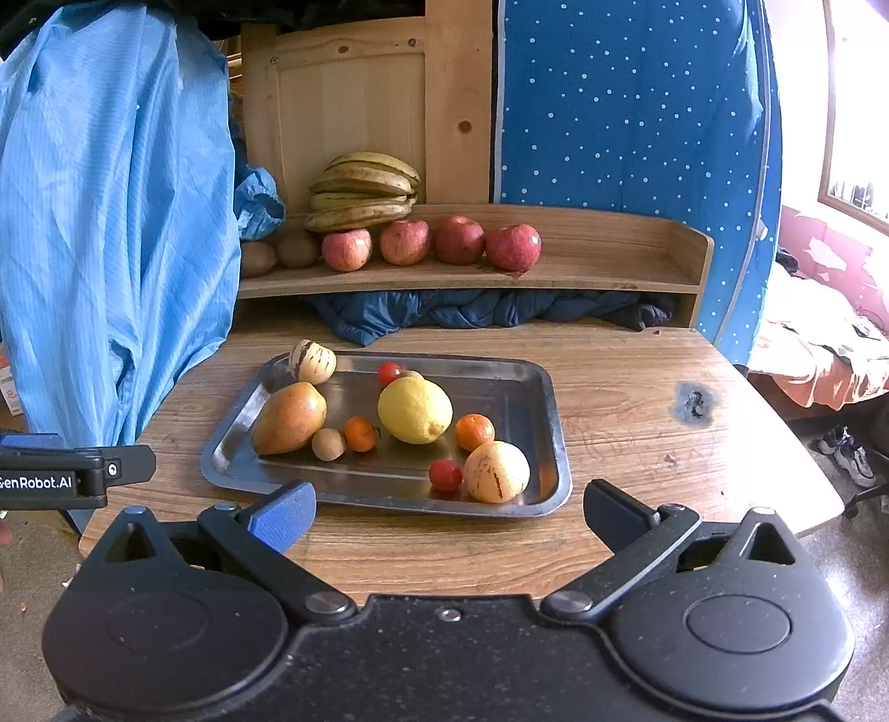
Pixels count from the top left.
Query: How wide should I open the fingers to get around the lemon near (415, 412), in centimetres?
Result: 5.8
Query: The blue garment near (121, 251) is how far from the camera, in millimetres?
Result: 288
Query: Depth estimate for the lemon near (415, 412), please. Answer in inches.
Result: 12.4
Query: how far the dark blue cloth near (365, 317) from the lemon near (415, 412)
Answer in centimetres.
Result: 20.4
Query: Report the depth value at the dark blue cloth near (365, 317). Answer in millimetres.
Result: 479
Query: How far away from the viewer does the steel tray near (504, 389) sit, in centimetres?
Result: 40.7
